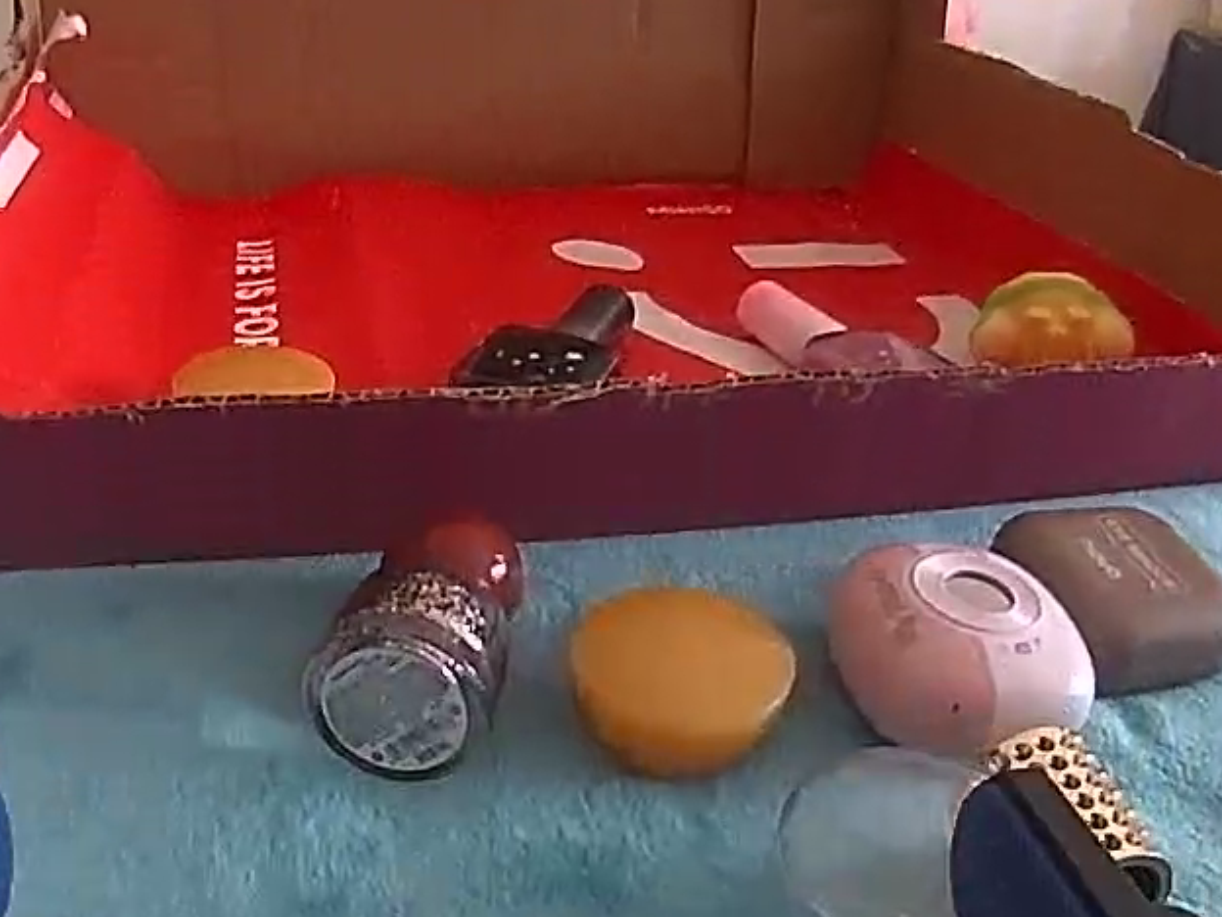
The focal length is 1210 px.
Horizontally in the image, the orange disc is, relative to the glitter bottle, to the right.
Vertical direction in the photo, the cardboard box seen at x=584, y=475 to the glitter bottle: down.
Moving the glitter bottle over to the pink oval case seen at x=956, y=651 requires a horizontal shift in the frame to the right.
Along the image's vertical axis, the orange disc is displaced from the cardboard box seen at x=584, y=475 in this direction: down.
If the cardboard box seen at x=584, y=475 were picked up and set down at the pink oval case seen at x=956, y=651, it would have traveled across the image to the right.
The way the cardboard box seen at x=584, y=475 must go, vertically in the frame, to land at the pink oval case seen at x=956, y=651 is down.
